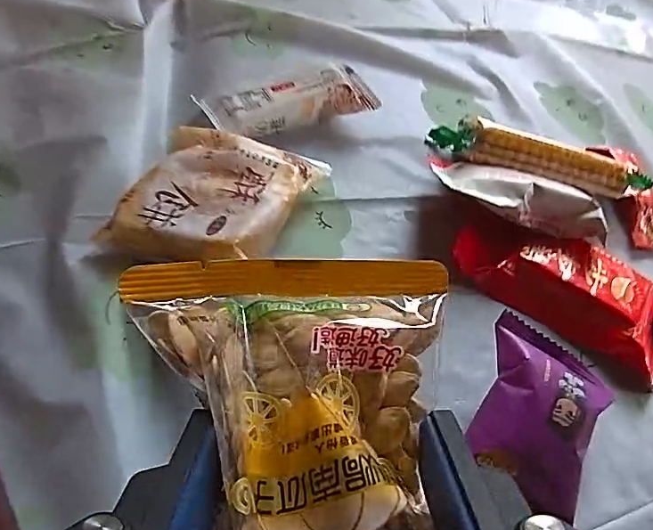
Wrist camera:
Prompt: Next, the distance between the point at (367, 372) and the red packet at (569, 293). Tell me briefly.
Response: Somewhere around 0.145 m.

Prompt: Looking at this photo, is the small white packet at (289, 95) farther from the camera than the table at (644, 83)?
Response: no

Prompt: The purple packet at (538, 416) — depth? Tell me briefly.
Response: The depth is 0.149 m.

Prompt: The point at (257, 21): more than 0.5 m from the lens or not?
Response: no

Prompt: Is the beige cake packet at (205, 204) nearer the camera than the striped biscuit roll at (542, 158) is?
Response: yes

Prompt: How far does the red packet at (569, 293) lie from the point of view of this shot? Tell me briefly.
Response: Roughly 0.221 m from the viewpoint.

